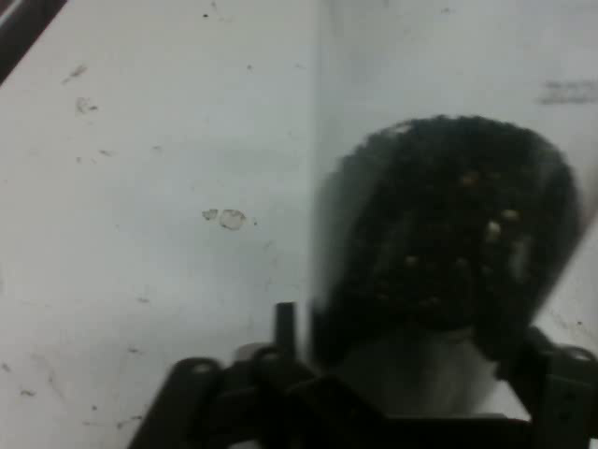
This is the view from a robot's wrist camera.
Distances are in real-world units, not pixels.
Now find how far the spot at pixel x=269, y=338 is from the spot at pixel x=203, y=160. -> Just about 11.2 centimetres.
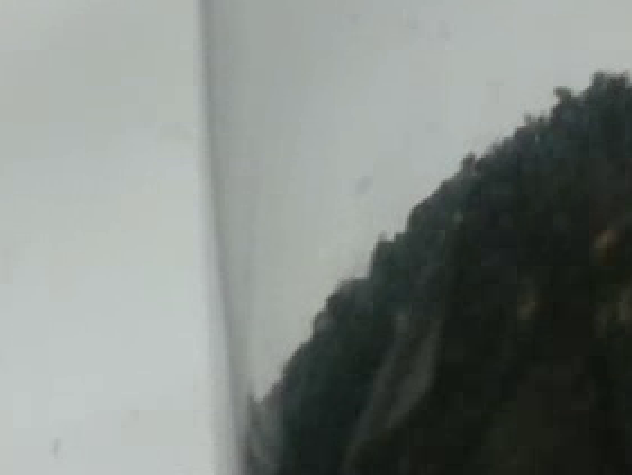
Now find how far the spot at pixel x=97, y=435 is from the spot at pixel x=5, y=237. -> Just about 12.7 centimetres.
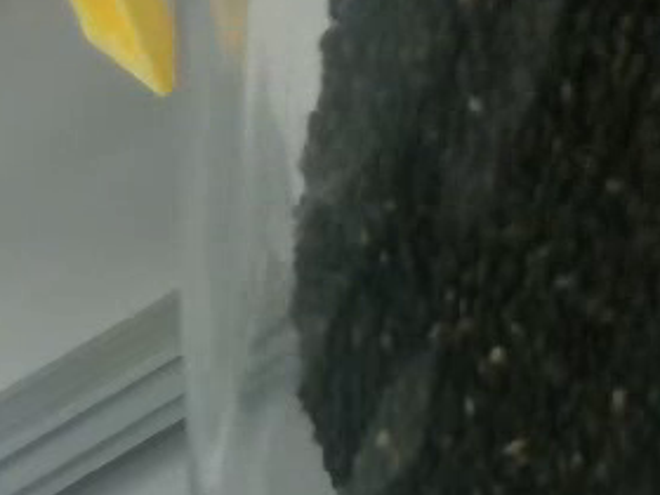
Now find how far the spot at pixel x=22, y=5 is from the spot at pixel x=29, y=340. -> Just about 58.6 centimetres.
